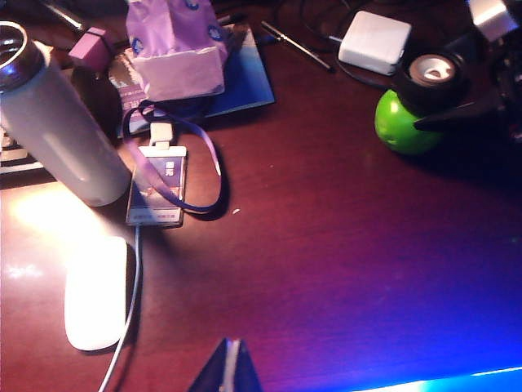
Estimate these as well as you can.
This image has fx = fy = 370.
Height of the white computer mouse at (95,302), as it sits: 1.6 centimeters
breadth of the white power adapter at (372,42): 8.0 centimeters
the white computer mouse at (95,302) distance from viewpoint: 36.4 centimeters
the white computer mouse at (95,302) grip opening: 5.9 centimeters
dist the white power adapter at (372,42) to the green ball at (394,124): 16.0 centimeters
